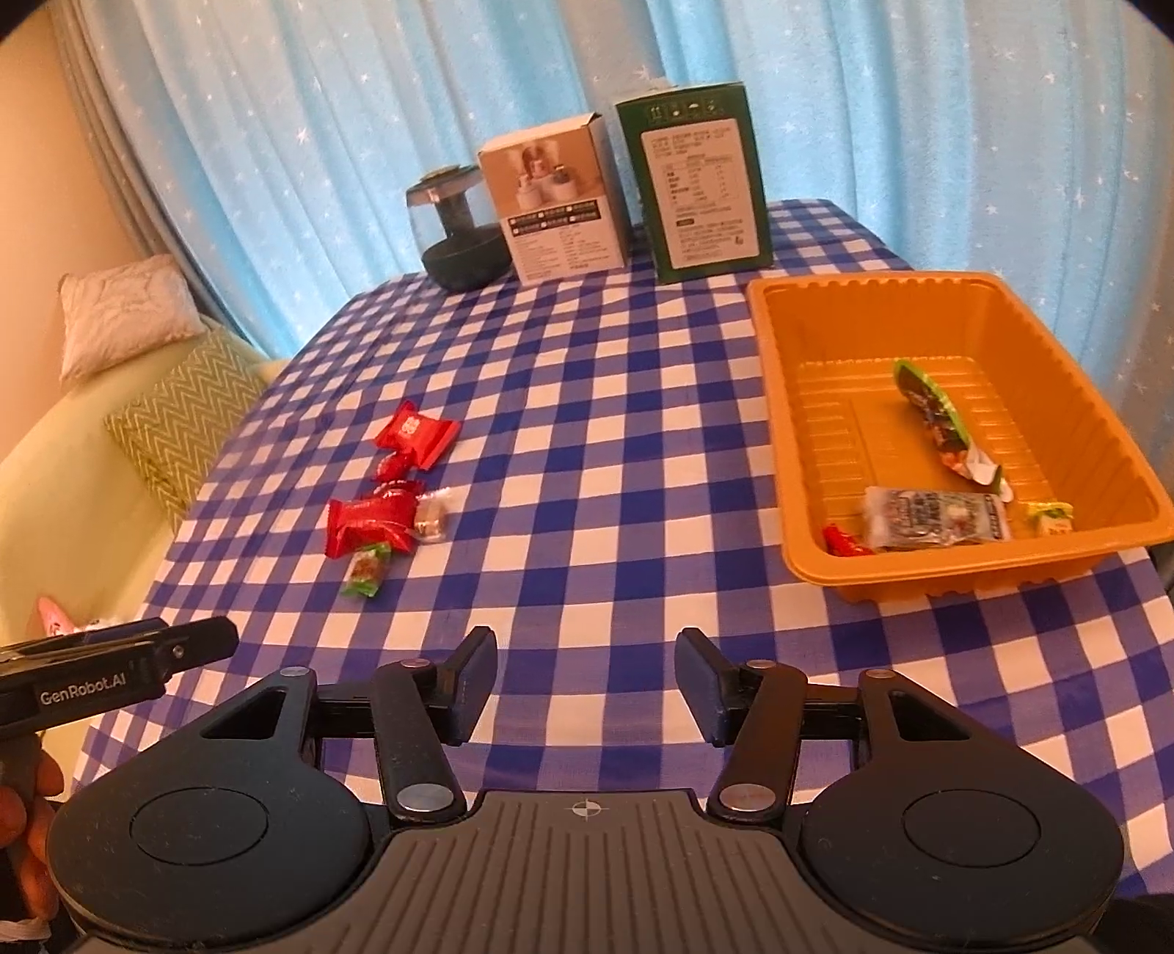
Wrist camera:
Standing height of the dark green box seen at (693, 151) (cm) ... 19.3
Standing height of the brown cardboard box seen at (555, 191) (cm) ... 17.5
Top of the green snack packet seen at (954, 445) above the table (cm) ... 3.9
